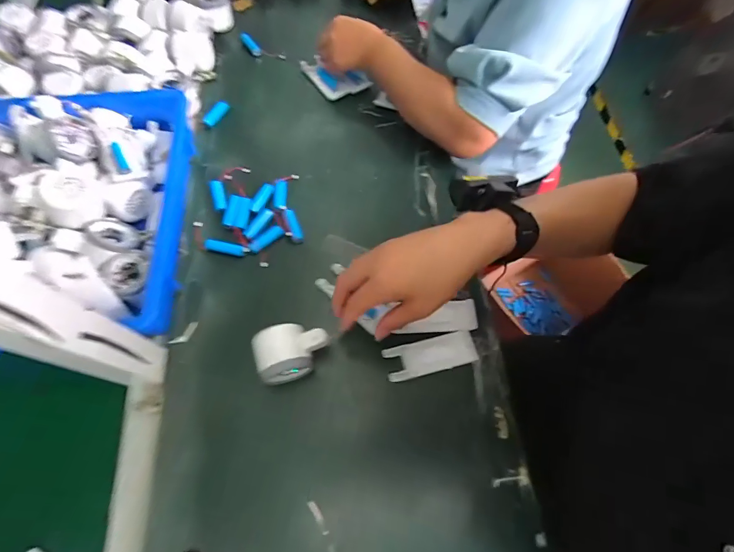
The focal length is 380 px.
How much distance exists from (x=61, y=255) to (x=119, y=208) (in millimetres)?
92

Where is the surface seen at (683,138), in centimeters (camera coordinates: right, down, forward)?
(125.3, -54.7, 154.6)

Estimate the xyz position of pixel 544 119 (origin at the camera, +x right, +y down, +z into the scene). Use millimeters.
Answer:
(293, -259, 641)

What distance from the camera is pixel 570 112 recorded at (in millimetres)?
674

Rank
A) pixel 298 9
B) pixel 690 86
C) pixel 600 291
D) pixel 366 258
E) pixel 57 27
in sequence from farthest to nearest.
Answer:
pixel 690 86 → pixel 600 291 → pixel 298 9 → pixel 57 27 → pixel 366 258

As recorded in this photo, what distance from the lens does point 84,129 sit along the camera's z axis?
51.2 cm

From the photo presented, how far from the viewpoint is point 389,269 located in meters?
0.350

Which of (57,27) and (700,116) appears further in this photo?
(700,116)

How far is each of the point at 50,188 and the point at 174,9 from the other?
0.431 m

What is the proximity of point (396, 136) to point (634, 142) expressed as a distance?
1.541m

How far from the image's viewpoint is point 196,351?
0.474m

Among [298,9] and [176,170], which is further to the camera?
[298,9]

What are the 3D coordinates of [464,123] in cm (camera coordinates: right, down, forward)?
(13.2, -20.6, 52.2)

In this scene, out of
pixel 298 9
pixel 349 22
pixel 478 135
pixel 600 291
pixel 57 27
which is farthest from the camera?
pixel 600 291

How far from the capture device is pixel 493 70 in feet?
1.556

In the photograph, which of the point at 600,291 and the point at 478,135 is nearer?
the point at 478,135

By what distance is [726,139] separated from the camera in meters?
1.414

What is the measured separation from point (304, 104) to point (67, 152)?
35.7cm

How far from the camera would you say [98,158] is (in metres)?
0.530

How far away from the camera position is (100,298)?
431 mm

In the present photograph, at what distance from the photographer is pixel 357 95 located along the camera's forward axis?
667 millimetres

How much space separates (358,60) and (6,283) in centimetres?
52.2

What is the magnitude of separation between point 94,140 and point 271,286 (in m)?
0.313
